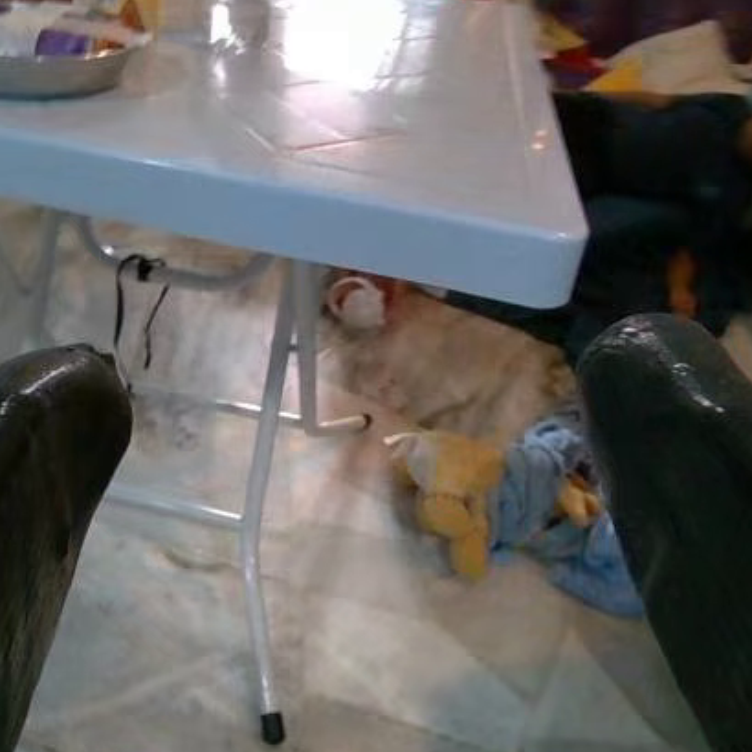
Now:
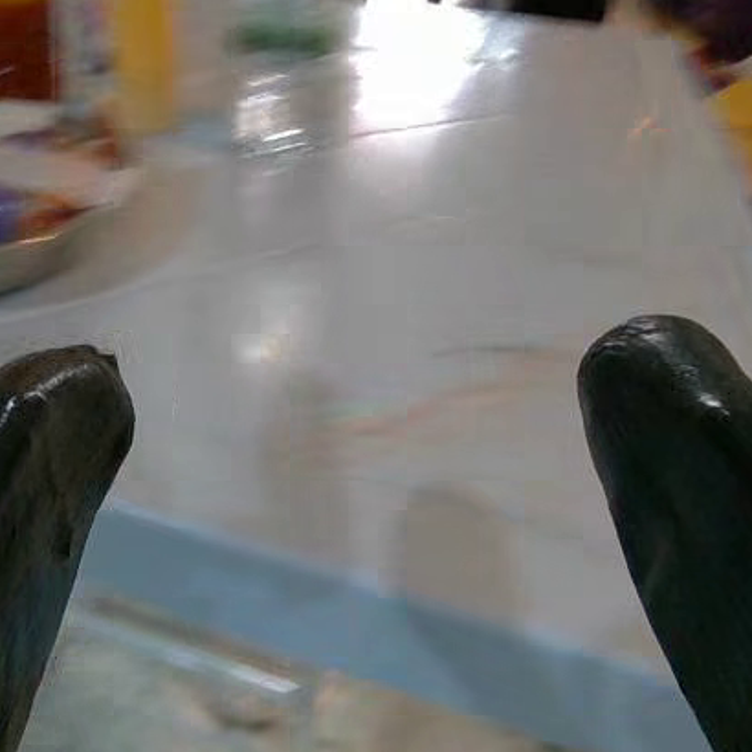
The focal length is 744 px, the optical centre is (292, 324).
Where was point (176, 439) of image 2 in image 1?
[195, 146]
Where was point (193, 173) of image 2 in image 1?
[178, 56]
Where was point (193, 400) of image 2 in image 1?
[201, 136]
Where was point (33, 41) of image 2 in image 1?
out of view
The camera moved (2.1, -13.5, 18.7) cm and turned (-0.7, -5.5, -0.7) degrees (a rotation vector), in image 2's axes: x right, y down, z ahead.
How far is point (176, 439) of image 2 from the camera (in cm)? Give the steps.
Match in image 1: (195, 146)
Lens distortion: small
Corrected for the turn = (195, 146) rotated by (0.7, 5.5, 0.7) degrees = (269, 137)
Disparity in y = 137 - 439 = -302 px
Pixels from centre = 137 - 324 = -187 px
Depth = (focal length * move down - pixels from centre * move ahead) / disparity = (744 * (-13.5) - (-187) * 18.7) / (-302) = (-10044 - (-3496.9)) / (-302) = -6547.1 / (-302) = 21.7 cm
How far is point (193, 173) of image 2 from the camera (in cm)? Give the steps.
Match in image 1: (178, 56)
Lens distortion: small
Corrected for the turn = (178, 56) rotated by (0.7, 5.5, 0.7) degrees = (253, 47)
Disparity in y = 47 - 173 = -126 px
Pixels from centre = 47 - 324 = -277 px
Depth = (focal length * move down - pixels from centre * move ahead) / disparity = (744 * (-13.5) - (-277) * 18.7) / (-126) = (-10044 - (-5179.9)) / (-126) = -4864.1 / (-126) = 38.6 cm
